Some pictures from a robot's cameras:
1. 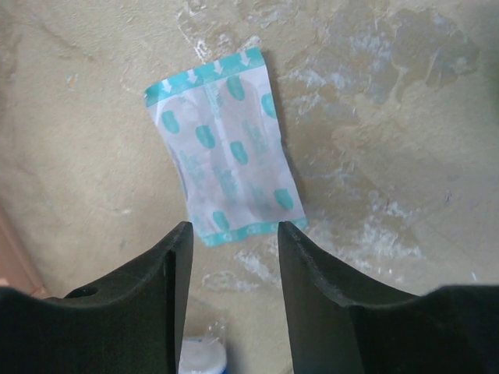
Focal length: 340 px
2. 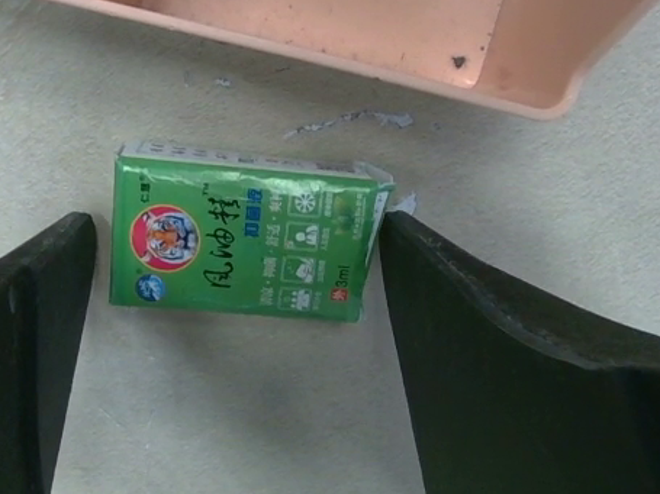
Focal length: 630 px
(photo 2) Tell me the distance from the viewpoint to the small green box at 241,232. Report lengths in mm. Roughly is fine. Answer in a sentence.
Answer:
It's roughly 134 millimeters from the lens.
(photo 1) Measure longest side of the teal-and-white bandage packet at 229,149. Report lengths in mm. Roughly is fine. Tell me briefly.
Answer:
87 millimeters end to end.
